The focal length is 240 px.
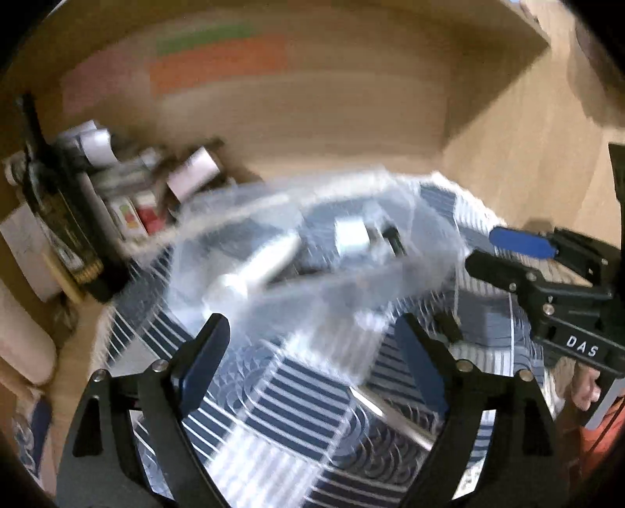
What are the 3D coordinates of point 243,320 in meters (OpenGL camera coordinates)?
(-0.051, -0.049, -0.167)

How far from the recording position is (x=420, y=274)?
207 millimetres

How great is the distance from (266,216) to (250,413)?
0.255 metres

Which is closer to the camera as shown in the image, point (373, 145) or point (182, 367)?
point (182, 367)

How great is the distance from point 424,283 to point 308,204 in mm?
209

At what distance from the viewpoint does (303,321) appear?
7.76 inches

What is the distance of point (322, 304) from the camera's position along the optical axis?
186mm

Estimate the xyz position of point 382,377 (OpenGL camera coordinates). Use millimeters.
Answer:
(61, -107, -181)

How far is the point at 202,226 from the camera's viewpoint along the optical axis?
0.289m

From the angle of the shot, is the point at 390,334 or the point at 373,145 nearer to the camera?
the point at 390,334

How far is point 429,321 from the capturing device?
0.717 feet

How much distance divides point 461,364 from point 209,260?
0.283 metres

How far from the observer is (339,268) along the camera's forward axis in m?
0.272

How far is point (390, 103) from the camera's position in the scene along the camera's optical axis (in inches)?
13.58

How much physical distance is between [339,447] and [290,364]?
0.084m

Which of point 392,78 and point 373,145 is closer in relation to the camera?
point 392,78

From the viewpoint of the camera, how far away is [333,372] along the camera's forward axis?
18.6 cm

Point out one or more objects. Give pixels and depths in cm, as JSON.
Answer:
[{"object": "white plug adapter", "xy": [351, 238], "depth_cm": 25.6}]
